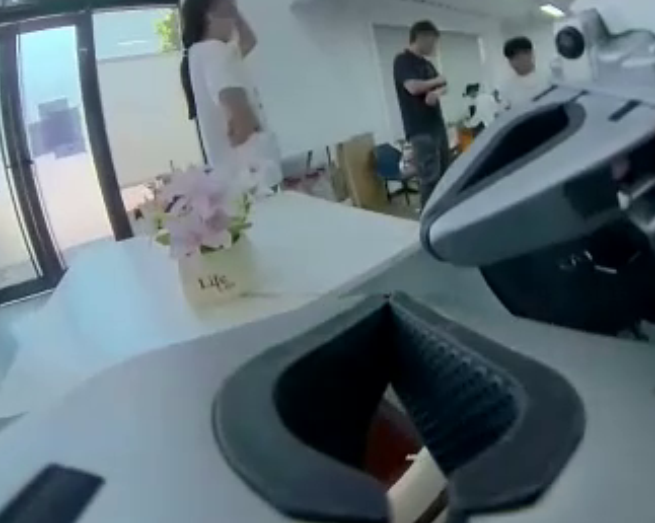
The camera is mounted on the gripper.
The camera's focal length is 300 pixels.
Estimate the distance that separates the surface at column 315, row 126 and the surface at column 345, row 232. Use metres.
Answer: Just about 2.97 metres.
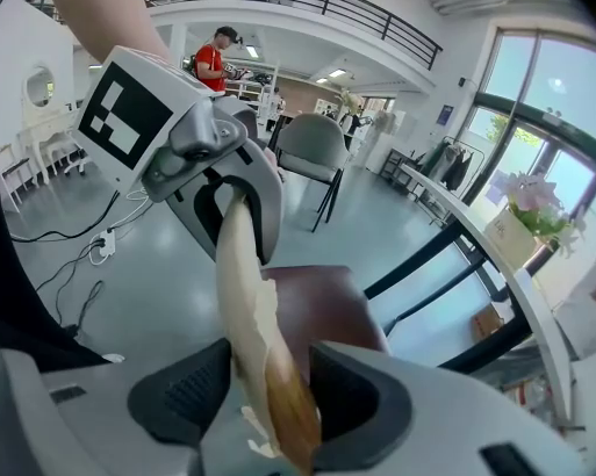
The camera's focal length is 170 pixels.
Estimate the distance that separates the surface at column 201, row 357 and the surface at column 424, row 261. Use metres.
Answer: Just about 0.70 metres.
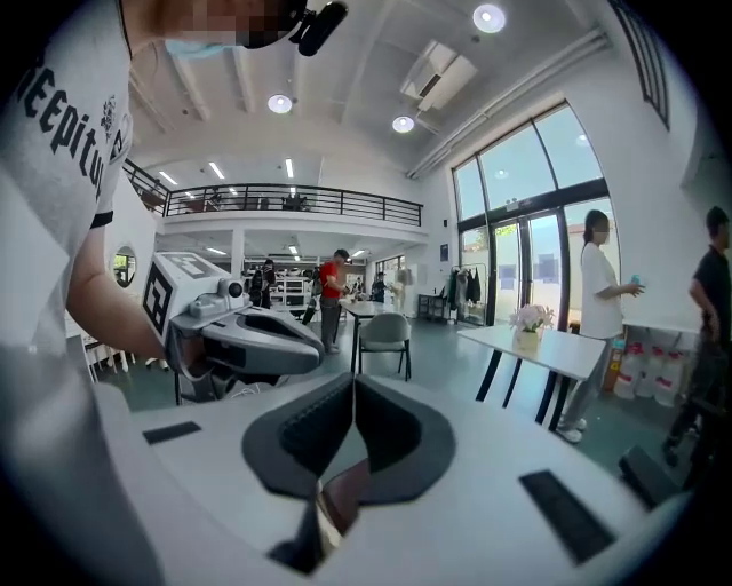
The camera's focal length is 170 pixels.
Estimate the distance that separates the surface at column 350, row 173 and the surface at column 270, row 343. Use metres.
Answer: Just about 5.60 metres.
